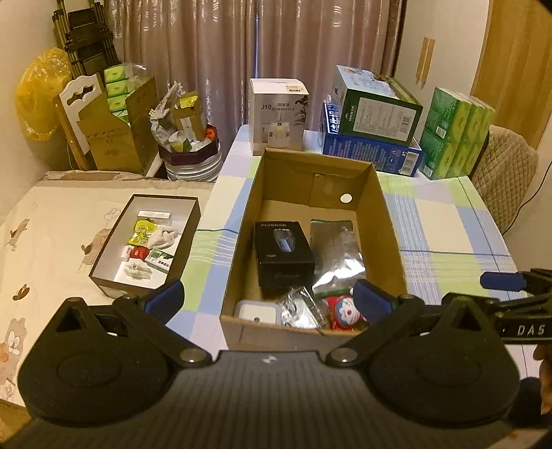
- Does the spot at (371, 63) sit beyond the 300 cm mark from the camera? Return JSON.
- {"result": false}
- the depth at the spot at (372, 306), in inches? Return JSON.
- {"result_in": 4.3}
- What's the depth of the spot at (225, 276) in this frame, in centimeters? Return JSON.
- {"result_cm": 42.3}
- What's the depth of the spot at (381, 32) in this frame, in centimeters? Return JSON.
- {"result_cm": 107.3}
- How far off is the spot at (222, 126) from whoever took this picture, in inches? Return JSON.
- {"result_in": 65.9}
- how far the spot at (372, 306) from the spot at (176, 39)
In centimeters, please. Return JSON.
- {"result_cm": 174.4}
